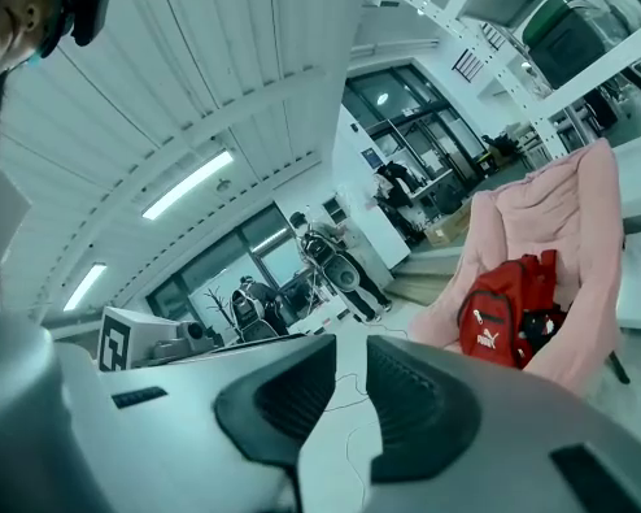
Check whether the backpack at (x=507, y=312) lies at a greater depth than point (x=440, y=225). Write 1 for yes and 0 for no.
0
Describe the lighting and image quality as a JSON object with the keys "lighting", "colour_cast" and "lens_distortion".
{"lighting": "bright indoor ceiling lights", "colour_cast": "blue-green", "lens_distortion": "strong wide-angle"}
So which is further, point (x=437, y=185) or point (x=179, y=187)?
Point (x=437, y=185)
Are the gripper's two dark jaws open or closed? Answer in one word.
Open
Any idea how far point (x=411, y=290) is from the backpack at (x=507, y=312)? Measure in m. Round it.
About 2.0 m
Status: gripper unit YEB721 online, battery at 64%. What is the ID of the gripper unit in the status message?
It is YEB721.
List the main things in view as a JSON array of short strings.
["gripper jaws", "pink padded chair", "red bag", "people", "ceiling lights", "windows", "cables on the floor"]
